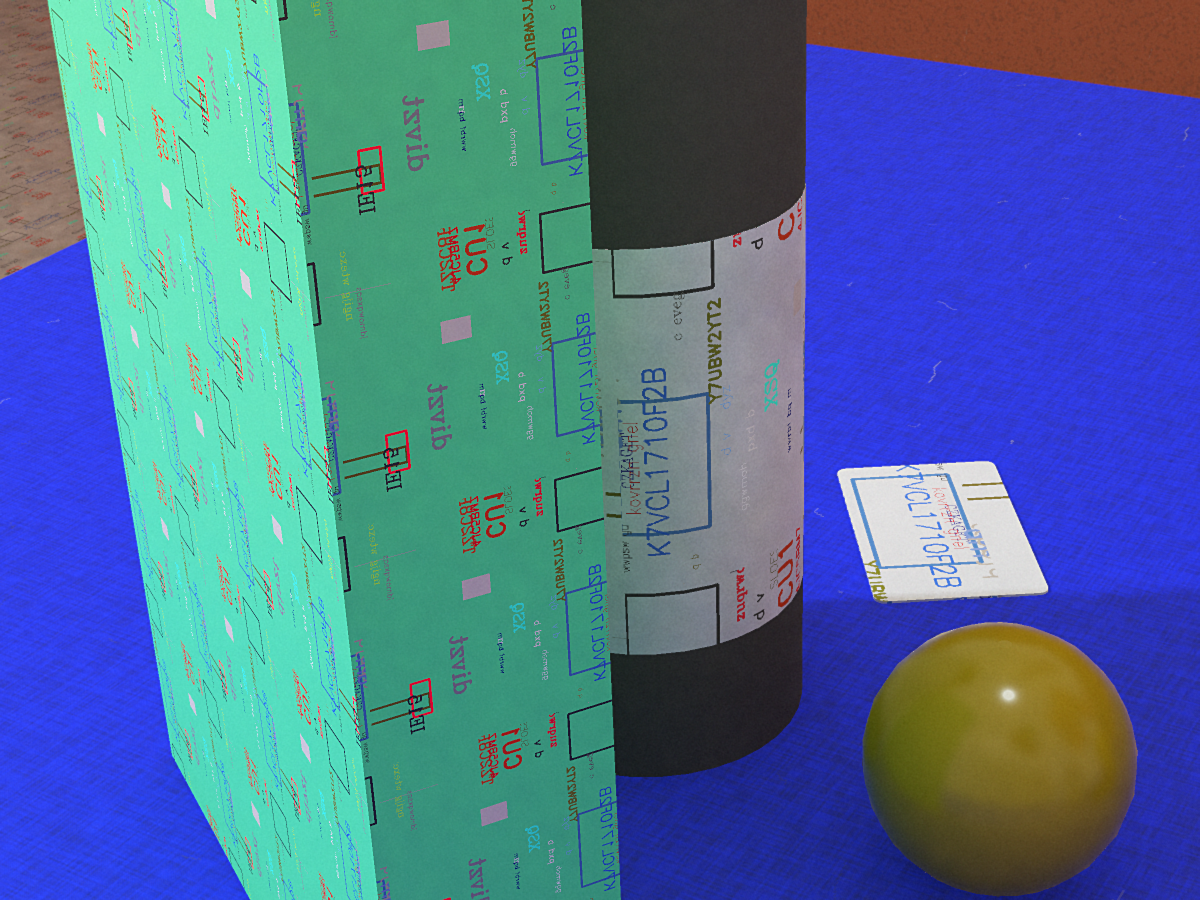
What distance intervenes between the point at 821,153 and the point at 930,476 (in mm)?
323

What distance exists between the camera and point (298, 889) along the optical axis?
1.558ft

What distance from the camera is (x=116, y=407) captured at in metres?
0.537

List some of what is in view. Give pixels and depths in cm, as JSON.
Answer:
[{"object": "ball", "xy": [999, 759], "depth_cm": 48.7}]

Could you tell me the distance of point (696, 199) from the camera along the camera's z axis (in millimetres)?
498

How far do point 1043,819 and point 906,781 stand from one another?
0.033 metres

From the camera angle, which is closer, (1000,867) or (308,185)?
(308,185)

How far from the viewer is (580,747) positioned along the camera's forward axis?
41.5 centimetres

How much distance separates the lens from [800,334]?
0.545 metres

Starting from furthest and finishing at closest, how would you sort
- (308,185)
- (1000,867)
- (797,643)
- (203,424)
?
(797,643) → (1000,867) → (203,424) → (308,185)

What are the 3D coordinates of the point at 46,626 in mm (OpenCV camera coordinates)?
(-172, 55, 654)

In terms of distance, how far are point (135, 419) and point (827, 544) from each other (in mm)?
251

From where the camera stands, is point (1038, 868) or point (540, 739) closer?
point (540, 739)

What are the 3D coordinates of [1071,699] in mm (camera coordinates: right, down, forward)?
(111, 59, 494)

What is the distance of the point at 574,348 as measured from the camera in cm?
37.6

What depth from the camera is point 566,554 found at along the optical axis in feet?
1.292

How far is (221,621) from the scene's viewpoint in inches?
18.93

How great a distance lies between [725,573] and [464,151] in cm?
22.2
